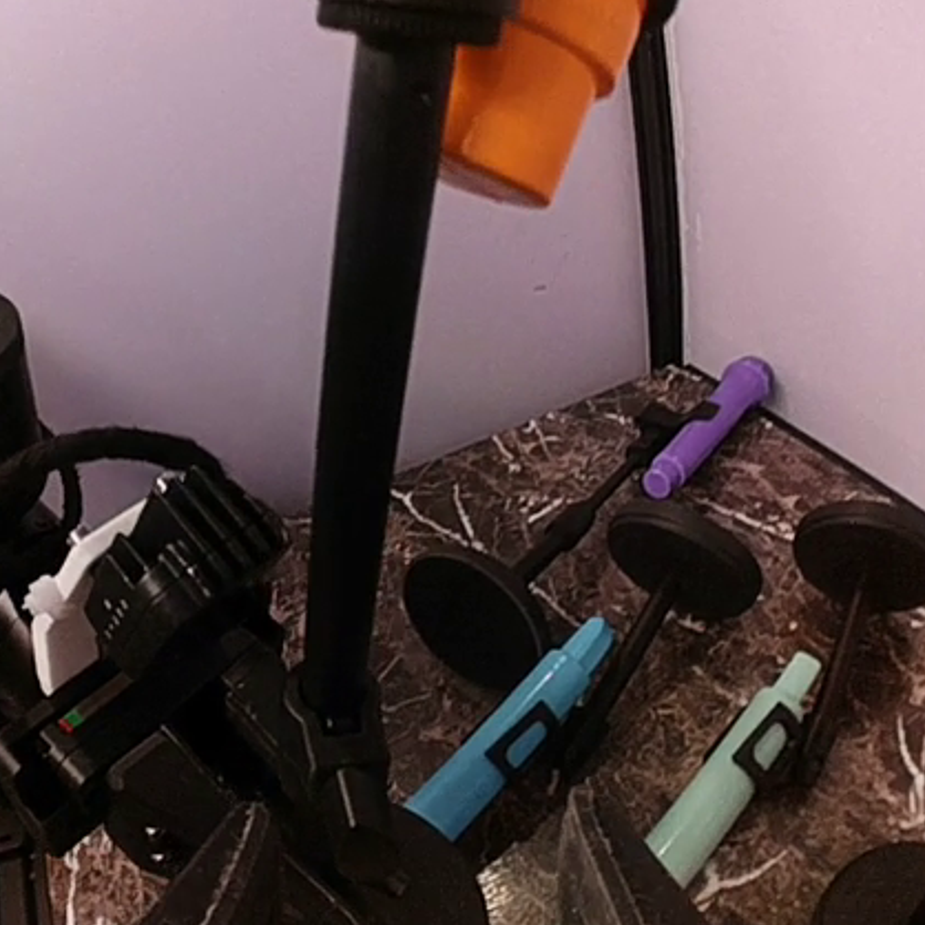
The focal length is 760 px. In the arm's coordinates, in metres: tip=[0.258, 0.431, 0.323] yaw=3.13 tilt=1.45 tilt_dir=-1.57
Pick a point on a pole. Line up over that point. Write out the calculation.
Pole: pixel (372, 359)
Spot straight below the gripper: below the picture
Error right in the picture ≈ 0.002 m
Error up in the picture ≈ 0.038 m
Picture right, in the arm's axes = (cos(yaw), sin(yaw)) = (cos(3.13), sin(3.13)) = (-1.000, 0.012)
Picture up, in the arm's axes = (-sin(yaw), cos(yaw)) = (-0.012, -1.000)
Move = error right · picture right + error up · picture up = 0.002 · (-1.000, 0.012) + 0.038 · (-0.012, -1.000) = (-0.002, -0.038) m
Goal = tip + move = (0.258, 0.431) + (-0.002, -0.038) = (0.256, 0.393) m
Distance to move = √((-0.002)² + (-0.038)²) = 0.038 m
Already lined up (within 0.02 m)? 0.038 ≥ 0.02, so no
